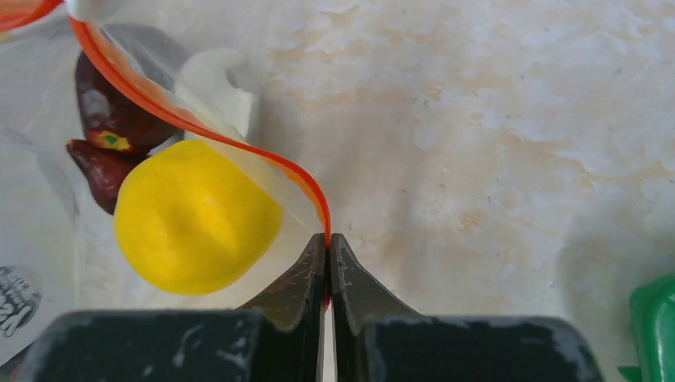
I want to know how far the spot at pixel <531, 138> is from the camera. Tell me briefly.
Relative to the camera, the spot at pixel <531, 138> sits at a depth of 19.5 cm.
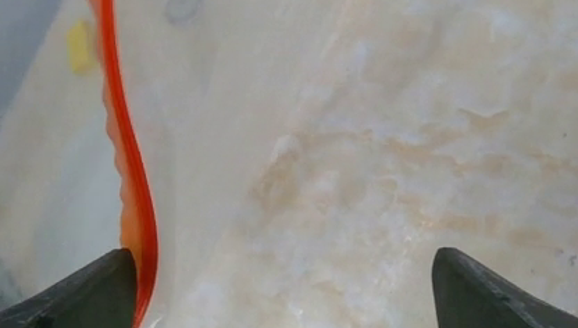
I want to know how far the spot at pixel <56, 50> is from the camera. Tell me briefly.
Relative to the camera, the spot at pixel <56, 50> sits at a depth of 59.8 cm.
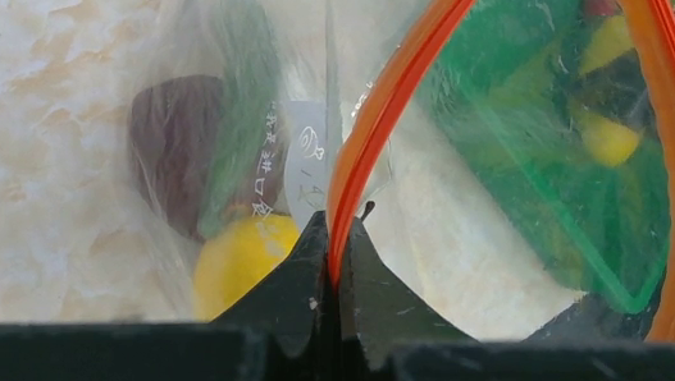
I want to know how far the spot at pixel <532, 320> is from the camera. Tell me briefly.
Relative to the camera, the spot at pixel <532, 320> sits at a depth of 42.7 cm.
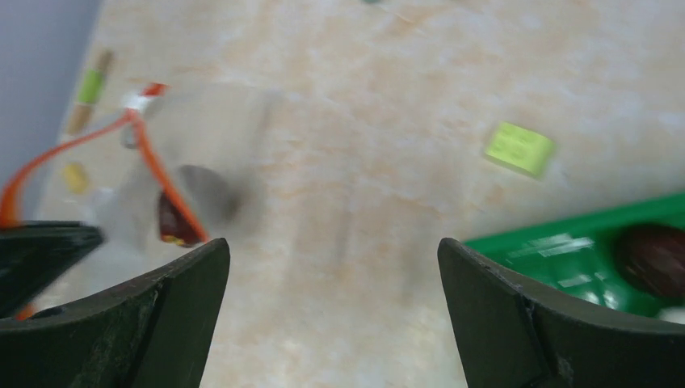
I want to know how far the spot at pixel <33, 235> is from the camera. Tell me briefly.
Relative to the camera, the spot at pixel <33, 235> sits at a depth of 20.2 cm.
